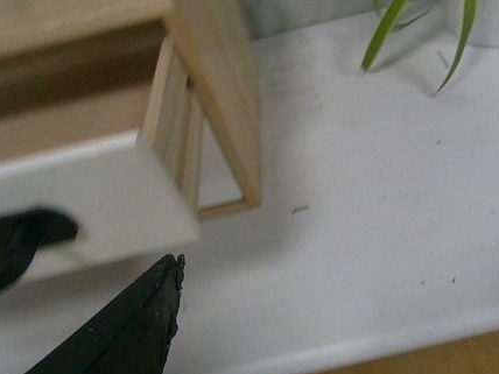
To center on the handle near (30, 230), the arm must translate left.
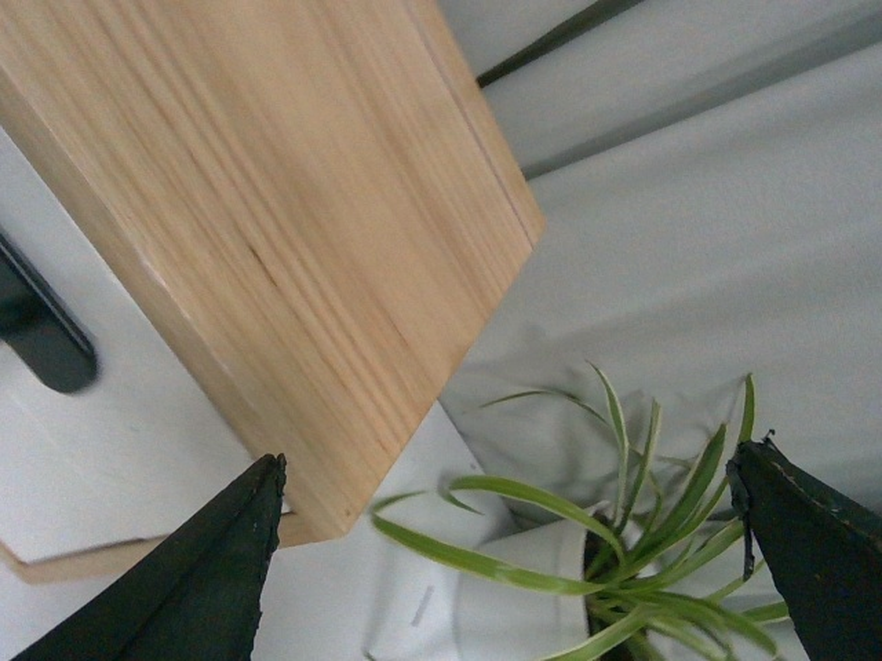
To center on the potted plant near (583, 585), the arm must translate right.
